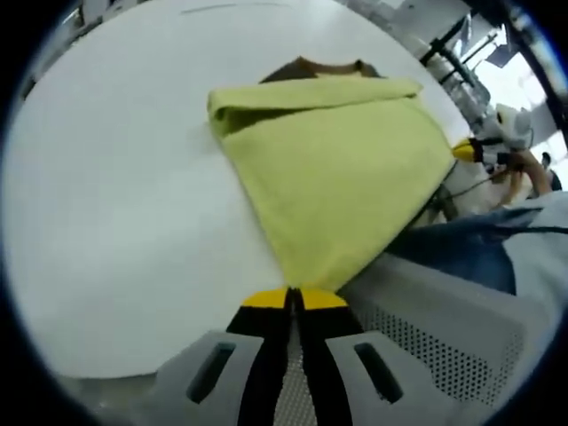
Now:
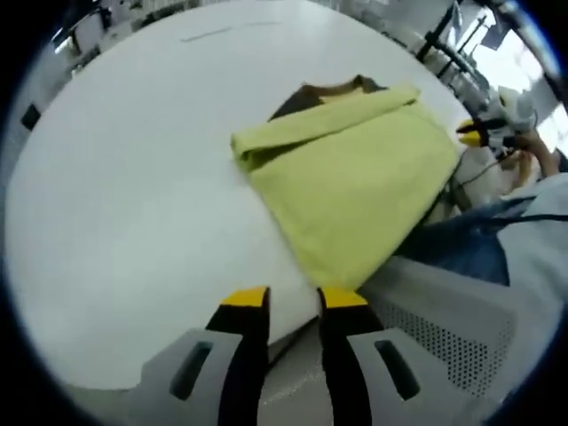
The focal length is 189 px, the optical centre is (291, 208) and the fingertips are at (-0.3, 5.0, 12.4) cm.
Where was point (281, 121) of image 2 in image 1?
[269, 85]
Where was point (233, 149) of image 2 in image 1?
[209, 109]
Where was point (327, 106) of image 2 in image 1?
[322, 80]
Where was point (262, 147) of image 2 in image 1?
[241, 107]
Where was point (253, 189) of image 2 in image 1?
[225, 156]
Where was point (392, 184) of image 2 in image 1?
[386, 173]
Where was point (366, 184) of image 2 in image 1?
[357, 167]
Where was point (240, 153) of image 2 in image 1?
[214, 111]
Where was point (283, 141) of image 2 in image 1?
[268, 105]
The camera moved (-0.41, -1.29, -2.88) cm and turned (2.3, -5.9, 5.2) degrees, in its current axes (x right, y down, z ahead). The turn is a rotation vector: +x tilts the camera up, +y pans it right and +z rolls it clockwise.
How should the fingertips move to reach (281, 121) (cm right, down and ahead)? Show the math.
In image 1: (269, 85)
Lens distortion: too large to triangulate
Depth ~ 18.0 cm
Right of the camera ~ -1.0 cm
Down from the camera ~ -9.0 cm
From the fingertips = (right, down, depth) - fingertips = (-1.0, -9.0, 18.0) - (-0.3, 5.0, 12.4) = (-0.7, -14.0, 5.6) cm
Between the fingers? no
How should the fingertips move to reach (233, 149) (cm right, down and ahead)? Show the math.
In image 1: (209, 109)
Lens distortion: too large to triangulate
Depth ~ 17.5 cm
Right of the camera ~ -5.8 cm
Down from the camera ~ -5.9 cm
From the fingertips = (right, down, depth) - fingertips = (-5.8, -5.9, 17.5) - (-0.3, 5.0, 12.4) = (-5.5, -10.9, 5.1) cm
Between the fingers? no
